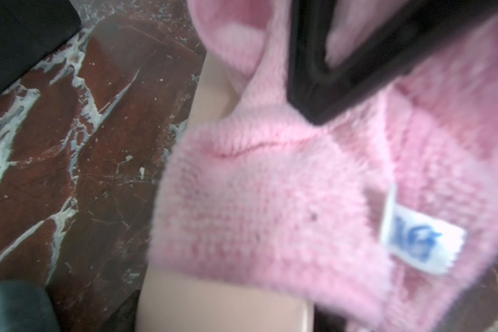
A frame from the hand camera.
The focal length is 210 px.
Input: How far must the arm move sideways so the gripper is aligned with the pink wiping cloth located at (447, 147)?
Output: right: 0.05m
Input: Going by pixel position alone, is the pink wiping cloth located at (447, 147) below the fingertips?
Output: no
